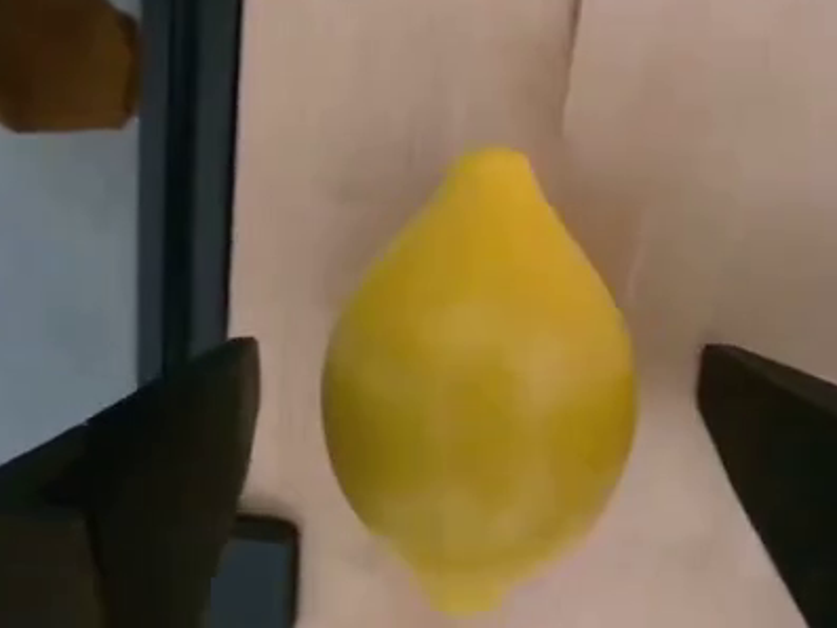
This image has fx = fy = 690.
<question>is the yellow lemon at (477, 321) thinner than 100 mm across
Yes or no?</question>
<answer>yes</answer>
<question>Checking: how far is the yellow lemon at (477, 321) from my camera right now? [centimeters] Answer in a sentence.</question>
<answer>The estimated depth of the yellow lemon at (477, 321) from the camera is 8.4 cm.</answer>
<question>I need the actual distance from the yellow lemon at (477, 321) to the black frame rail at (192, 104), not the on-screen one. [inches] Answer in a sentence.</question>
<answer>The vector from the yellow lemon at (477, 321) to the black frame rail at (192, 104) has a length of 2.6 in.</answer>
